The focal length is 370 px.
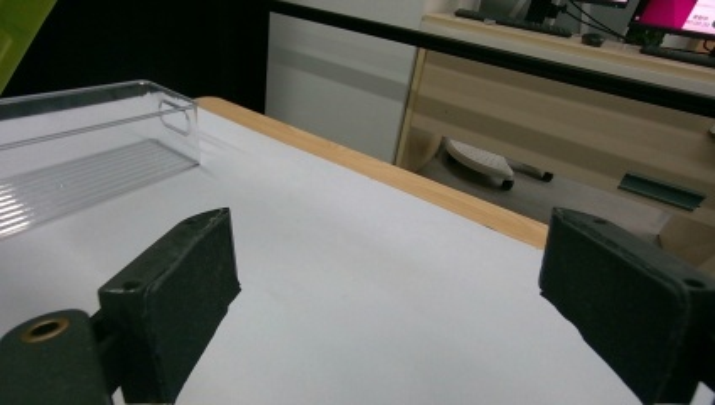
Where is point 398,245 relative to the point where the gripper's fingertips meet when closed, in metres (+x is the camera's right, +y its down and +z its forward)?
(0.032, 0.035, 0.240)

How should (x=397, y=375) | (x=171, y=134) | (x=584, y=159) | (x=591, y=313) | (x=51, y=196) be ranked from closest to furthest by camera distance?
(x=591, y=313)
(x=397, y=375)
(x=51, y=196)
(x=171, y=134)
(x=584, y=159)

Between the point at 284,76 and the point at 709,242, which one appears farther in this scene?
the point at 284,76

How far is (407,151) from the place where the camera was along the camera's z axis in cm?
164.2

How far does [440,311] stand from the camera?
0.943ft

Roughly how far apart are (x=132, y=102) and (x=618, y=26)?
77.80 inches

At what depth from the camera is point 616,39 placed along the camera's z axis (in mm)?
1585

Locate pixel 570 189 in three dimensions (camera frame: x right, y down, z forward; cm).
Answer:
(116.5, -6.6, 198.4)

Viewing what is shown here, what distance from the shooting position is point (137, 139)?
351 mm

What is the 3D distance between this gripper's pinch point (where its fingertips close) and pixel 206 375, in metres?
0.17

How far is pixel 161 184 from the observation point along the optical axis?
1.252 ft

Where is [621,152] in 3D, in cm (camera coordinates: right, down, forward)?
(87.6, -16.3, 120.4)

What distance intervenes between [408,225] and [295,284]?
5.67 inches

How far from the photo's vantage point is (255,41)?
1459 mm

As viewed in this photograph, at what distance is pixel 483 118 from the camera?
1.39 metres

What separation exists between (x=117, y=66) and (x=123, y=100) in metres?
0.94

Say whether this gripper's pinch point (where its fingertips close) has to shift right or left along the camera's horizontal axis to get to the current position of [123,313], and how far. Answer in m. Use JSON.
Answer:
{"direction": "left", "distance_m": 0.047}

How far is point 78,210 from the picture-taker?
32.8cm

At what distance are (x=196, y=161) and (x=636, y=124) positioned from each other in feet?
4.30

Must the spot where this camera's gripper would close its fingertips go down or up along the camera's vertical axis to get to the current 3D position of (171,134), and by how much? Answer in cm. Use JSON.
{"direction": "up", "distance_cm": 7.7}

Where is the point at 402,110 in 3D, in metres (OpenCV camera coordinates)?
(0.187, -0.375, 1.503)

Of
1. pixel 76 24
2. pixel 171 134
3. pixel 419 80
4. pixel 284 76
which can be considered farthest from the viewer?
pixel 284 76

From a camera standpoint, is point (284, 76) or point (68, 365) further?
point (284, 76)

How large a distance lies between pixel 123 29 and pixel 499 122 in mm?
1299

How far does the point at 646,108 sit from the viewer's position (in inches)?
44.28

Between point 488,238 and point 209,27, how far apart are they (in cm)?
141.2

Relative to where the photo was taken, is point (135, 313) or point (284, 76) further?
point (284, 76)
